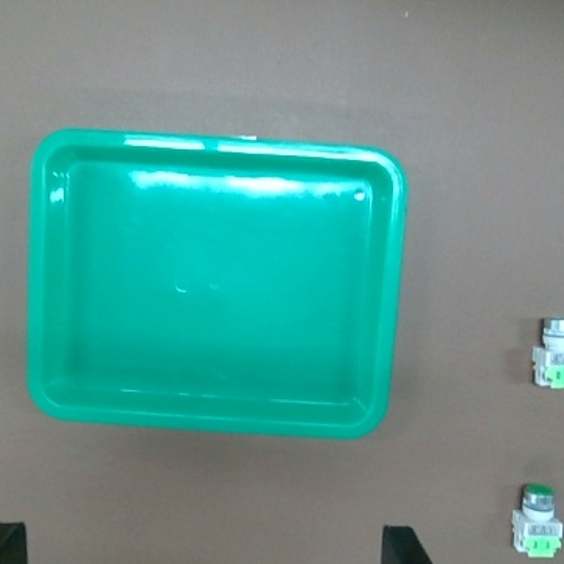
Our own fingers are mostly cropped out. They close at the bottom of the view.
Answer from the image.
In the tool frame, the green tray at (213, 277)'s up/down displacement from the approach line is 59 millimetres up.
